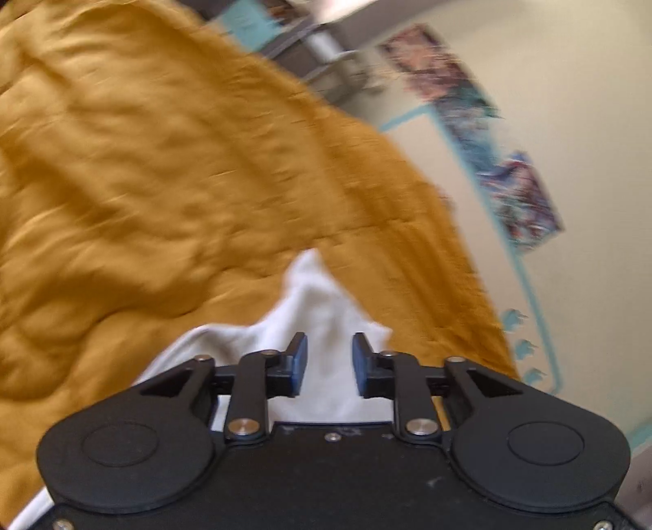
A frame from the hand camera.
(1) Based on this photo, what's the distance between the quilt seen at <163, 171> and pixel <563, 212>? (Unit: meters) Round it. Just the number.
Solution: 1.52
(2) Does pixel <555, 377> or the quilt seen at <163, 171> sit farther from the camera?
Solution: pixel <555, 377>
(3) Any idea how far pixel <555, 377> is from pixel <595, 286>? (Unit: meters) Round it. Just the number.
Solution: 0.50
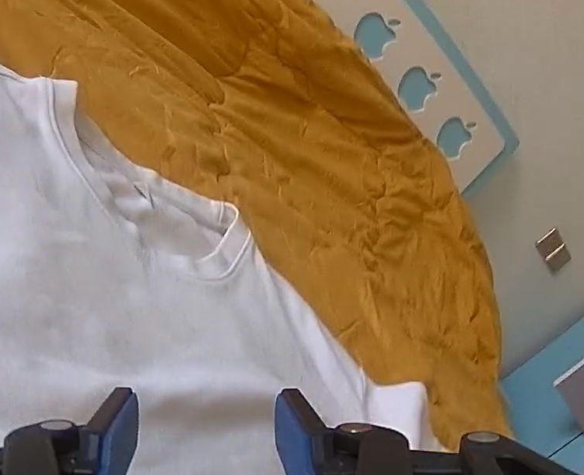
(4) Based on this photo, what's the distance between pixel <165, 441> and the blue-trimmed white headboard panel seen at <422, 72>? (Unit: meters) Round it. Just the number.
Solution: 1.26
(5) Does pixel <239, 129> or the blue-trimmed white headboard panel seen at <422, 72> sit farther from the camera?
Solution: blue-trimmed white headboard panel seen at <422, 72>
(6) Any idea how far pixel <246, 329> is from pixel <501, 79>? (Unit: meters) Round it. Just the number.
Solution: 1.29
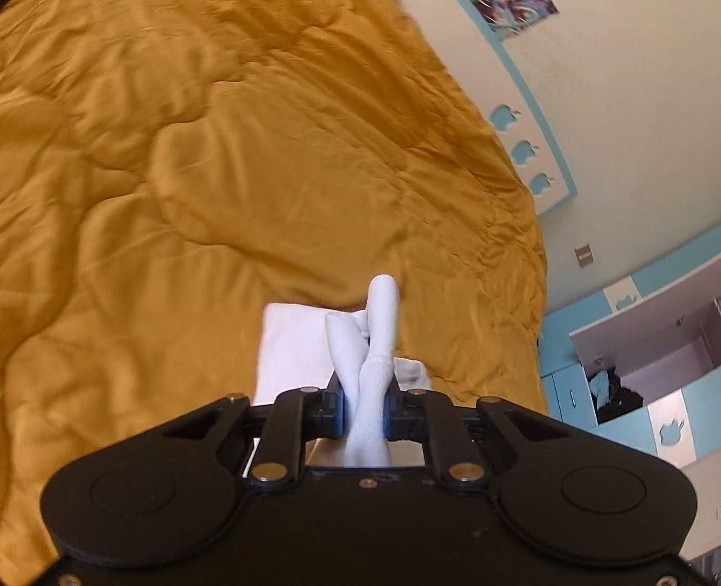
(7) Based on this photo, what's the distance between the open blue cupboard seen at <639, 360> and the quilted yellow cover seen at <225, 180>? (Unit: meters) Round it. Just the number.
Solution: 2.33
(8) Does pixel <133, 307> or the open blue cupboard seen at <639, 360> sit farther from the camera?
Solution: open blue cupboard seen at <639, 360>
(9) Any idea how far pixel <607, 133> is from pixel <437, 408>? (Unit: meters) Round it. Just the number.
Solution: 1.53
